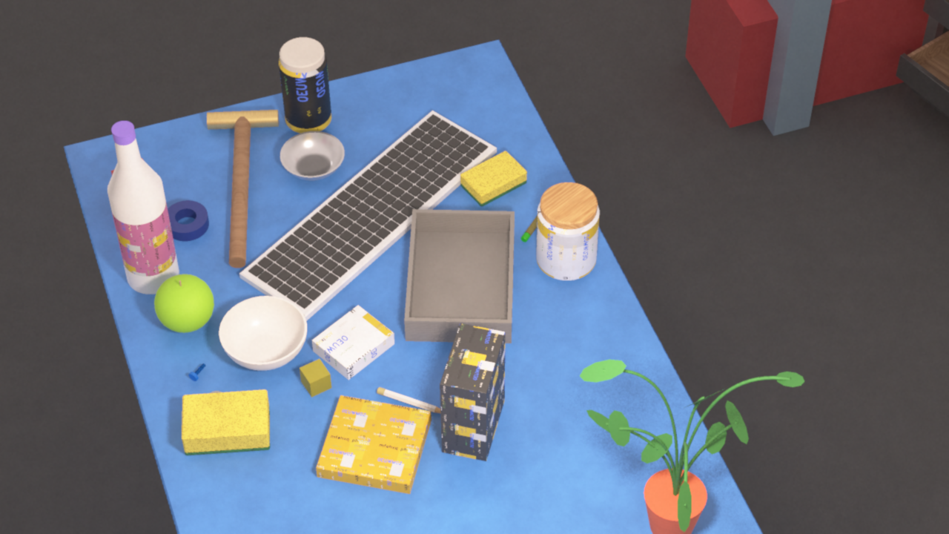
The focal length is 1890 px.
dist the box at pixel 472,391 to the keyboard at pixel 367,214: 0.5 m.
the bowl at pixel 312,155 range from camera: 2.9 m.
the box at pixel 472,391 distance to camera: 2.4 m.
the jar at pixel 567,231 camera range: 2.7 m.
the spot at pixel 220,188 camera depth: 2.9 m.
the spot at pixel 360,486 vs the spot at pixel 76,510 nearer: The spot at pixel 360,486.
